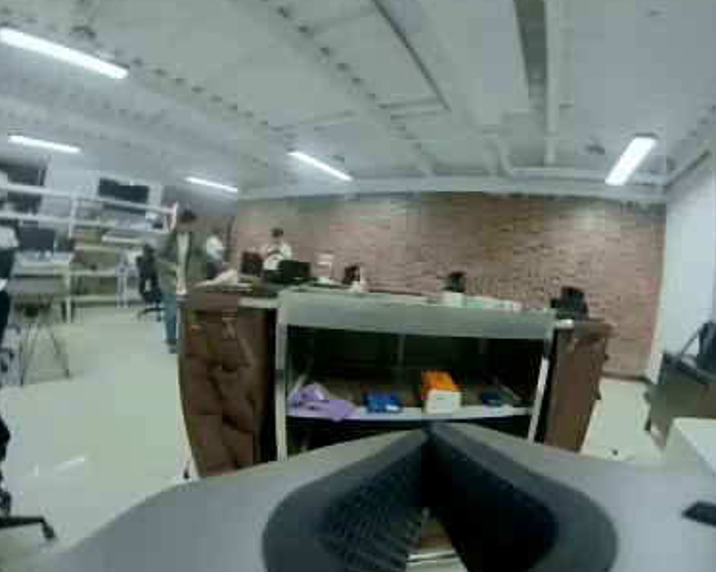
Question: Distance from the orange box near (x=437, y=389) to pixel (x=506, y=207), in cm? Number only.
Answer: 377.3

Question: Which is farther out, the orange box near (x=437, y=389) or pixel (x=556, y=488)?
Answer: orange box near (x=437, y=389)

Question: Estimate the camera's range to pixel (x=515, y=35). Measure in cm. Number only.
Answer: 116.2

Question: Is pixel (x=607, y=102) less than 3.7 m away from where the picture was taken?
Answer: yes

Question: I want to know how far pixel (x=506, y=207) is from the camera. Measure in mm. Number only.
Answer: 3673

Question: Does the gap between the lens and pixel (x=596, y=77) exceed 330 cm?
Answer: no

